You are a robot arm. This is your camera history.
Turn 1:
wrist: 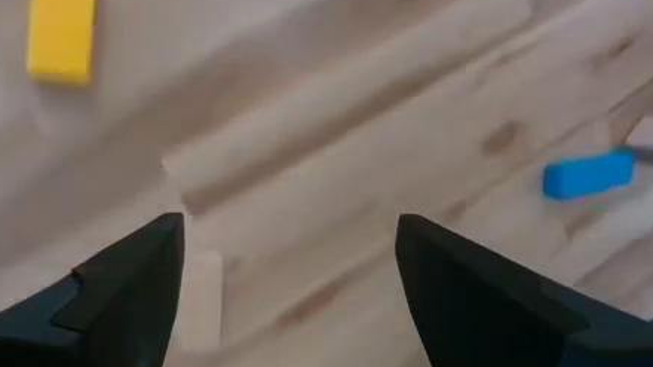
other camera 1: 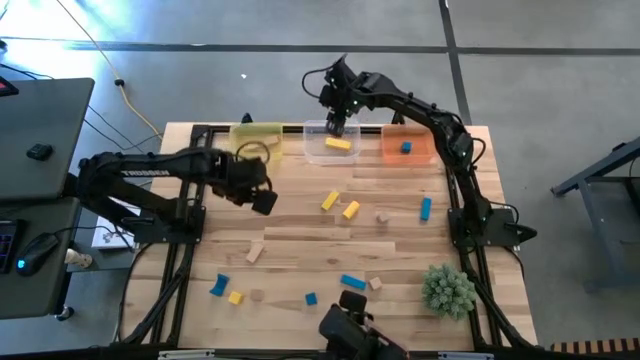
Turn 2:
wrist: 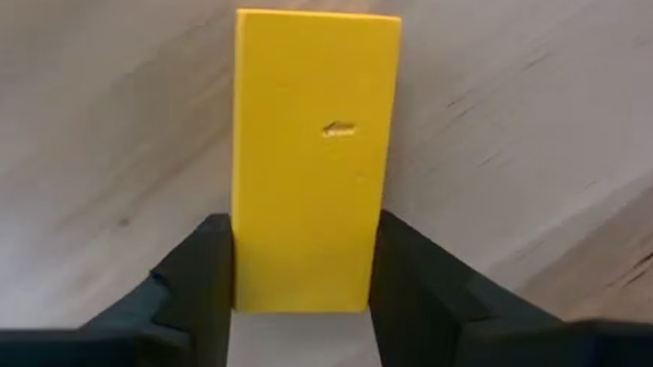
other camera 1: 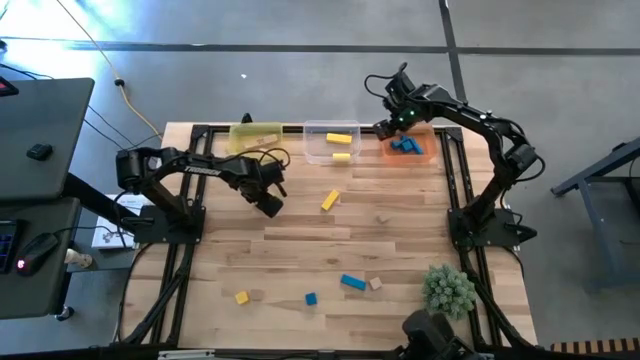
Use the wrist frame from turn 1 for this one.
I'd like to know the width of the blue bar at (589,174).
3.1cm
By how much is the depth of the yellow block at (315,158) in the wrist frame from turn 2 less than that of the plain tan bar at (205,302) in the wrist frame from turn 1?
21.4cm
